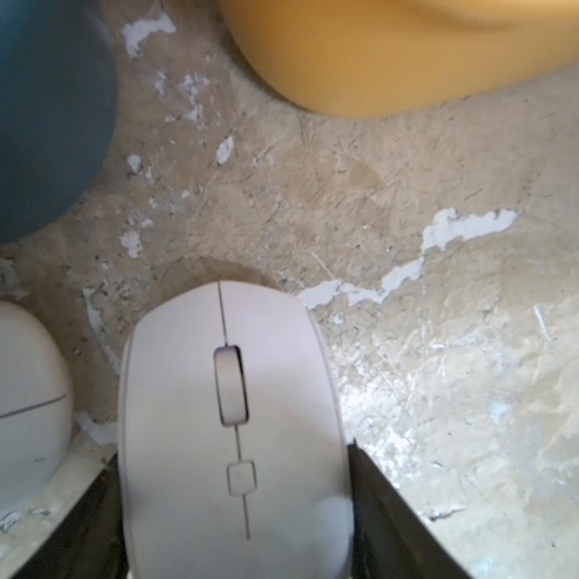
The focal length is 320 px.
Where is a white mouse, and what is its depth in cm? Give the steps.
Pixel: (237, 489)
Opposite edges: (120, 430), (341, 430)
Size in pixels = 341 - 120 = 221 px
Physical size ≈ 5.3 cm
Distance from the camera = focal length × physical size / size in pixels = 320 × 5.3 / 221 = 7.7 cm
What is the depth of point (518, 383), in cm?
11.5
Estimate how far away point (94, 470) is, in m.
0.100
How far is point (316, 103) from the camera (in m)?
0.088
